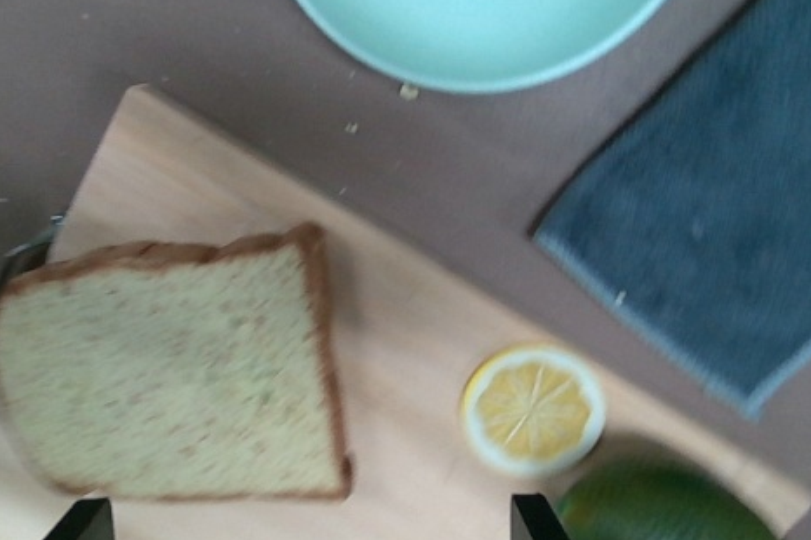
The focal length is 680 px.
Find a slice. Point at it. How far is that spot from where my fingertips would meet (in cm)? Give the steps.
Where the fingertips would meet: at (314, 505), depth ≈ 16.4 cm
Slice: at (164, 370), depth ≈ 27.2 cm
Forward = object depth − fingertip depth = 27.2 − 16.4 = 10.8 cm
Right of the fingertips ≈ -6.8 cm
Down from the fingertips ≈ -1.5 cm
Straight-line distance = √(forward² + right² + down²) = √(10.8² + (-6.8)² + (-1.5)²) = 12.9 cm
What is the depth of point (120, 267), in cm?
26.0
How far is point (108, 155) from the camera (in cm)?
26.4
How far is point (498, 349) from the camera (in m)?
0.275
